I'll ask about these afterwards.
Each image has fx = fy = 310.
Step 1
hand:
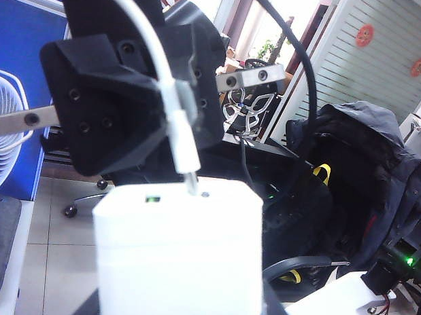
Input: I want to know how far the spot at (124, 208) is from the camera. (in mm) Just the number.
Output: 78
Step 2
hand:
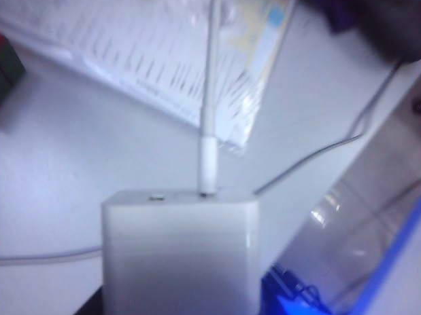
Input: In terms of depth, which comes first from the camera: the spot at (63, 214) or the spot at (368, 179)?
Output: spot at (63, 214)
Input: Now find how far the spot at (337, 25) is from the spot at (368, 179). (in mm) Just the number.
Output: 1073
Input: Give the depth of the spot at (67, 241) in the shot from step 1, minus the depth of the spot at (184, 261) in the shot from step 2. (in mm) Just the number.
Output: 1274
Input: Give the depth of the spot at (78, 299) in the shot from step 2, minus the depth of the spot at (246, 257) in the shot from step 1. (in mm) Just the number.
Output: 171
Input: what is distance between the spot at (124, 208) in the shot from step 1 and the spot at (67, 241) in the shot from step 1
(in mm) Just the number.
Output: 1450
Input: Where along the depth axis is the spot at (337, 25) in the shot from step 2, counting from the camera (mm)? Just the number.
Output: 373
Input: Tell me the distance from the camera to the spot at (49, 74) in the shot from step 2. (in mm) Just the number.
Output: 277
